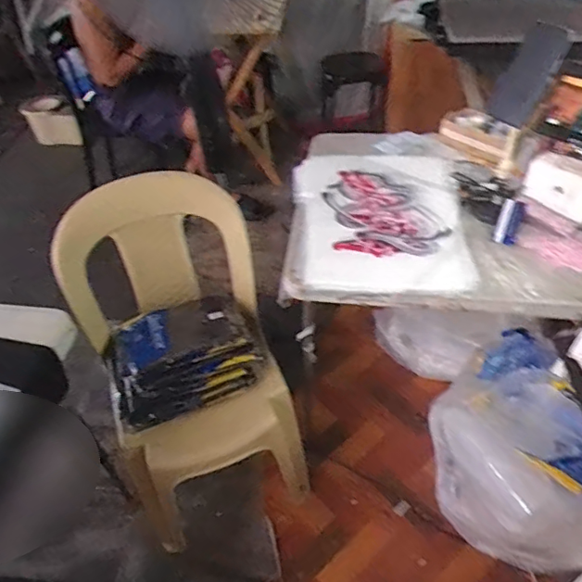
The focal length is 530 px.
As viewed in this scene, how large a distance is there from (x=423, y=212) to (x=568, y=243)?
1.002ft

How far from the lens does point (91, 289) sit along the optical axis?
4.554 ft

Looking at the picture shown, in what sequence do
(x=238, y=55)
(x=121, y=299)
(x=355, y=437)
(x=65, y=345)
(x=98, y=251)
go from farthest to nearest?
1. (x=238, y=55)
2. (x=355, y=437)
3. (x=121, y=299)
4. (x=98, y=251)
5. (x=65, y=345)

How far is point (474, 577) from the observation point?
4.613ft

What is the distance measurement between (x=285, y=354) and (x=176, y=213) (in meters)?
0.69

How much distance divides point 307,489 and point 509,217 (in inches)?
36.19

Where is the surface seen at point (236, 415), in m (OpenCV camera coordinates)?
(-0.127, 0.292, 1.242)

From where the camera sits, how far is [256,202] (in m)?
2.73

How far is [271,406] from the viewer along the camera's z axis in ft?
4.11

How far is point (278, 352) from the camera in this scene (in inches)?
70.98

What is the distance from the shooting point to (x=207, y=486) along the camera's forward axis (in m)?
1.54

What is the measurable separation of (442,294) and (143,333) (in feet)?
2.35

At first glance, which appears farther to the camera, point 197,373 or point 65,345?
point 197,373

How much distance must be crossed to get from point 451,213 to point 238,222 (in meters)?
0.54

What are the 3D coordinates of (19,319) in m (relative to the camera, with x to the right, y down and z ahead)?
(-0.514, 0.054, 1.006)

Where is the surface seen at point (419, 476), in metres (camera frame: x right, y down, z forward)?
(0.374, 0.541, 1.543)

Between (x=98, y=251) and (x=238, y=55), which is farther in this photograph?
(x=238, y=55)

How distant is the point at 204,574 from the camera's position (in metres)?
1.47

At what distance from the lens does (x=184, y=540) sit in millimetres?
1513

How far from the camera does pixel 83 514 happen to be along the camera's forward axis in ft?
4.97

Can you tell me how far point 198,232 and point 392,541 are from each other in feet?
4.93

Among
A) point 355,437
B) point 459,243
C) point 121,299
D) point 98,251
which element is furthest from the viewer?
point 355,437
